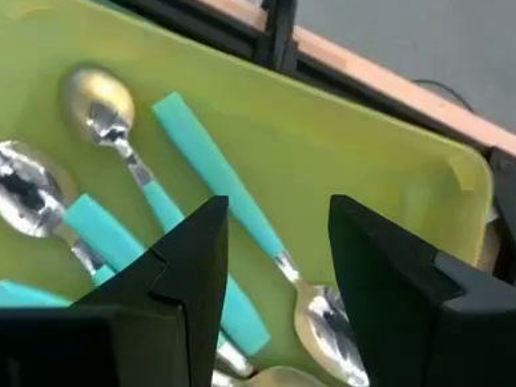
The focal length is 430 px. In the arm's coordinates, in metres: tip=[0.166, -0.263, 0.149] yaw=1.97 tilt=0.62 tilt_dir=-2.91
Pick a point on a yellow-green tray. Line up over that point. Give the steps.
Yellow-green tray: at (24, 16)
Going straight down, the gripper lands at: (238, 242)
Gap right in the picture ≈ -0.109 m
Gap up in the picture ≈ 0.104 m
Picture right, in the arm's axes = (cos(yaw), sin(yaw)) = (cos(1.97), sin(1.97)) = (-0.389, 0.921)
Picture up, in the arm's axes = (-sin(yaw), cos(yaw)) = (-0.921, -0.389)
Move = gap right * picture right + gap up * picture up = -0.109 * (-0.389, 0.921) + 0.104 * (-0.921, -0.389) = (-0.053, -0.141) m
Goal = tip + move = (0.166, -0.263) + (-0.053, -0.141) = (0.113, -0.404) m
Distance to move = sqrt((-0.053)^2 + (-0.141)^2) = 0.151 m
Already lined up (within 0.02 m)? 0.151 >= 0.02, so no
